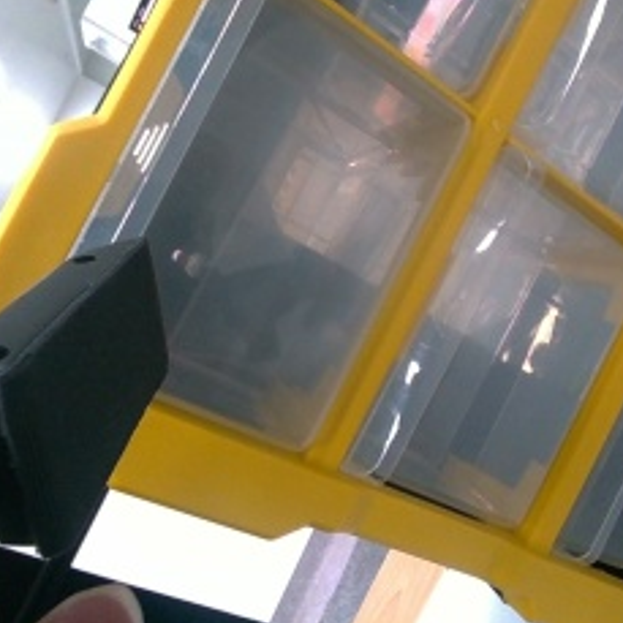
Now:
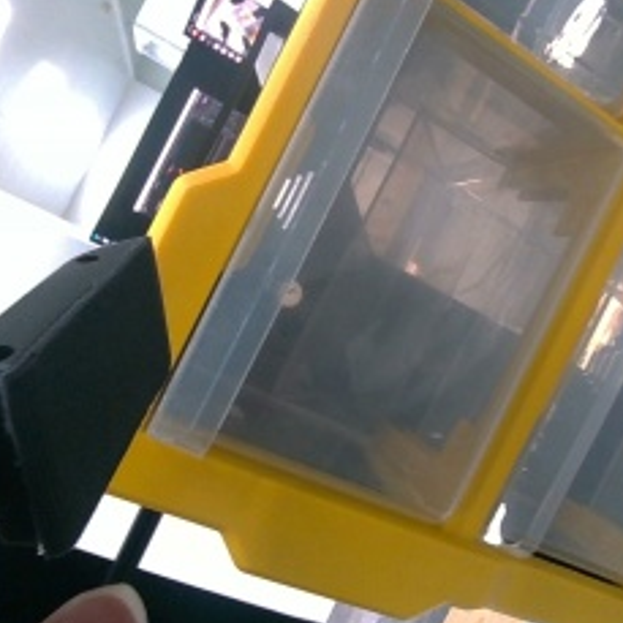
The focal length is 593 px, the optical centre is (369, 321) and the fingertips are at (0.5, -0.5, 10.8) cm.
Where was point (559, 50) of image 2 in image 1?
[415, 34]
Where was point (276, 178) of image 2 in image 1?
[138, 129]
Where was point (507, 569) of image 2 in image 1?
[365, 497]
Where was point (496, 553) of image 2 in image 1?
[354, 482]
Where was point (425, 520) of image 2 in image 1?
[287, 448]
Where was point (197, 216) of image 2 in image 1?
[65, 163]
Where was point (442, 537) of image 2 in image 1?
[303, 464]
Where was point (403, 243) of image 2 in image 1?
[285, 208]
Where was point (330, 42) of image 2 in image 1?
[190, 10]
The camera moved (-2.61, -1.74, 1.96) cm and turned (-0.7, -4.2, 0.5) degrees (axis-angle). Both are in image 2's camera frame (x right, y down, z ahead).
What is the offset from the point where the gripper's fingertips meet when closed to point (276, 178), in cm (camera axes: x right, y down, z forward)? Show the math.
Match in image 1: (138, 129)
Lens distortion: small
With the camera's turn undone = (138, 129) rotated by (0.7, 4.2, -0.5) degrees = (184, 128)
Shift in x = 184 - 276 = -92 px
Pixels from centre = 184 - 369 = -185 px
Depth = (focal length × move right - pixels from centre × move ahead) / shift = (593 × (-2.61) - (-185) × 1.96) / (-92) = (-1547.73 - (-362.6)) / (-92) = -1185.13 / (-92) = 12.9 cm
Right of the camera = (x - centre x) × depth / focal length = (276 - 369) × 12.9 / 593 = -2.0 cm
Down from the camera = (y - centre y) × depth / focal length = (178 - 321) × 12.9 / 593 = -3.1 cm
Offset = (right, down, depth) - fingertips = (-2.0, -3.1, 12.9) - (0.5, -0.5, 10.8) = (-2.5, -2.6, 2.1) cm
Between the fingers? no
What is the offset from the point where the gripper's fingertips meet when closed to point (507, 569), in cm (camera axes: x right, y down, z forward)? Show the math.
Match in image 1: (365, 497)
Lens distortion: small
With the camera's turn undone = (365, 497) rotated by (0.7, 4.2, -0.5) degrees = (410, 489)
Shift in x = 410 - 507 = -97 px
Pixels from centre = 410 - 369 = 41 px
Depth = (focal length × move right - pixels from centre × move ahead) / shift = (593 × (-2.61) - 41 × 1.96) / (-97) = (-1547.73 - 80.36) / (-97) = -1628.09 / (-97) = 16.8 cm
Right of the camera = (x - centre x) × depth / focal length = (507 - 369) × 16.8 / 593 = 3.9 cm
Down from the camera = (y - centre y) × depth / focal length = (569 - 321) × 16.8 / 593 = 7.0 cm
Offset = (right, down, depth) - fingertips = (3.9, 7.0, 16.8) - (0.5, -0.5, 10.8) = (3.4, 7.5, 6.0) cm
Between the fingers? no
